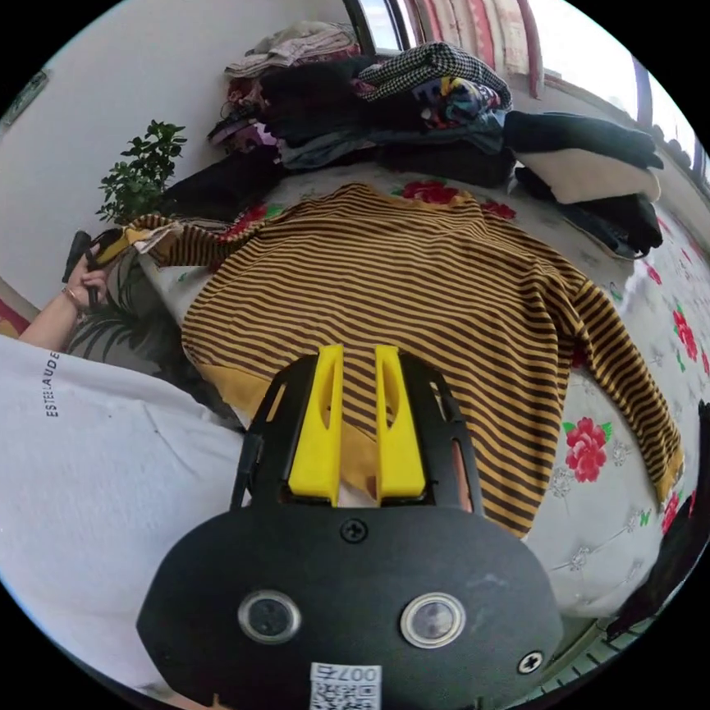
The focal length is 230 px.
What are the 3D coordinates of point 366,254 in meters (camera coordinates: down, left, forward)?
(-0.212, -0.026, 0.465)

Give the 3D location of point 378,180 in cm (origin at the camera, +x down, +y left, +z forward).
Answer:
(-57.0, -8.3, 63.0)

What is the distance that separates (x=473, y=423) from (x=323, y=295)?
339mm

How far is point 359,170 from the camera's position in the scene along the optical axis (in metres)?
0.686

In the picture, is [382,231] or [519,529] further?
[382,231]

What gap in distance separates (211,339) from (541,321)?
64.4 cm

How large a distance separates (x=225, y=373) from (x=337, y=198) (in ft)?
1.823

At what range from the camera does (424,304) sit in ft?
1.267

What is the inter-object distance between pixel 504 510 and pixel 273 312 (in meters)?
0.506

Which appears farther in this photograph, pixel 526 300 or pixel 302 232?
pixel 302 232

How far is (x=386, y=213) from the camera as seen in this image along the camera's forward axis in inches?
20.78

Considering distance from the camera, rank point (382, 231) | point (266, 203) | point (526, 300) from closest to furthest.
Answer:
1. point (526, 300)
2. point (382, 231)
3. point (266, 203)

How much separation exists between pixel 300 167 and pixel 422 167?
48.7cm

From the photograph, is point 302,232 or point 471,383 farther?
point 302,232

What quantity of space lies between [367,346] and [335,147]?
0.840 meters

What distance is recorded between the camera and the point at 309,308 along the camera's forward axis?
0.429m

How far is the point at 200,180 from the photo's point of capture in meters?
0.559

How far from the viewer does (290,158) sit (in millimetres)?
703

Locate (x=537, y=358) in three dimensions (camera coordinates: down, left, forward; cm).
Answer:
(0.6, -29.1, 30.5)

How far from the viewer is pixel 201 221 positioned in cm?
63.3

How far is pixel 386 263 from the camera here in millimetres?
443

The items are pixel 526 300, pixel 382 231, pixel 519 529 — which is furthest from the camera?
pixel 382 231

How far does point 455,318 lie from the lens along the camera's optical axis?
1.187ft
